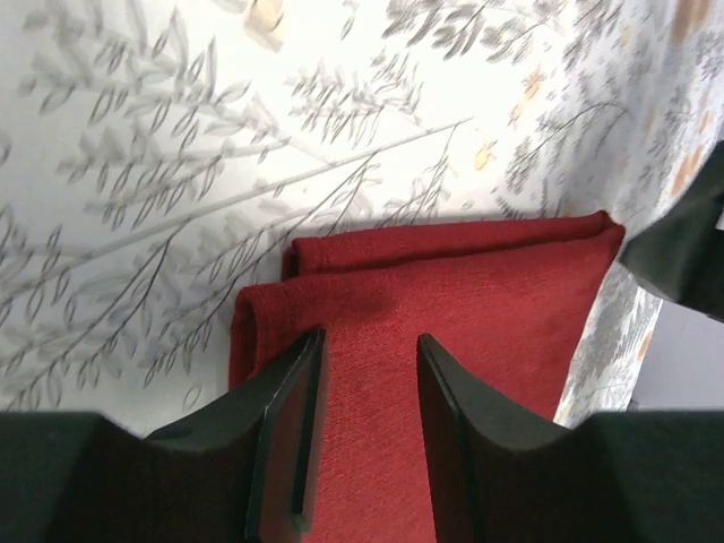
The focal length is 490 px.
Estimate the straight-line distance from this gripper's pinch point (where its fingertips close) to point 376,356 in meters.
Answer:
0.02

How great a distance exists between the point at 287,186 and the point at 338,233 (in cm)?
2.5

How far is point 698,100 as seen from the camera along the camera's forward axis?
39.7cm

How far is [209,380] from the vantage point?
0.13 metres

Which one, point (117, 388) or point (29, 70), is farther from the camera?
point (117, 388)

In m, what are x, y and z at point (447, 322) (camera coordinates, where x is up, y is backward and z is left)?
(-0.020, -0.188, -0.033)

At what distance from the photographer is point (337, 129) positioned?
0.436 feet

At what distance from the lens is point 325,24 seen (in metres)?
0.12

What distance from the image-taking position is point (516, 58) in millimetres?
184

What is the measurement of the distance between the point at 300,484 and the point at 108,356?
5.1 cm

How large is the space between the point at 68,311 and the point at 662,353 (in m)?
0.76

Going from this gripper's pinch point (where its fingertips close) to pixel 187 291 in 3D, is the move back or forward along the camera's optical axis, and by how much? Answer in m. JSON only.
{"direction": "back", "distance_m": 0.033}

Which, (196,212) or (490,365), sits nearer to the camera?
(196,212)

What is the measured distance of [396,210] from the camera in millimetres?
162

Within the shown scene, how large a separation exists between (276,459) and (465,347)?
5.50 inches

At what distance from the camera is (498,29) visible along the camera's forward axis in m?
0.17

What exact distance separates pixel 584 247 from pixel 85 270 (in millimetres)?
232

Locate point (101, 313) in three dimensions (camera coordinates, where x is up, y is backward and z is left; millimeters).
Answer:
(-9, -104, 55)

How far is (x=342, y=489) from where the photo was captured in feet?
0.58

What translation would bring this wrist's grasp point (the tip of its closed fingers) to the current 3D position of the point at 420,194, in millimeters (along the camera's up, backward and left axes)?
(47, -19, -18)

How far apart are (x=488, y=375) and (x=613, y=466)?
0.694 ft

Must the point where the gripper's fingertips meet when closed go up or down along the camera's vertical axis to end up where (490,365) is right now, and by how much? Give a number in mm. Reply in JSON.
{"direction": "down", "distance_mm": 26}

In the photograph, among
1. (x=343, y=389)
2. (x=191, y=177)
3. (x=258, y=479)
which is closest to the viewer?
(x=258, y=479)

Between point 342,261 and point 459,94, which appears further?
point 459,94

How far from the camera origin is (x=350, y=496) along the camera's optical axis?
18.2 cm

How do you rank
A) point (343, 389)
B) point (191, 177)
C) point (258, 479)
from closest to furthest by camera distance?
point (258, 479) < point (191, 177) < point (343, 389)

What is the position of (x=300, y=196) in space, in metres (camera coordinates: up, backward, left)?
(0.020, -0.131, 0.016)
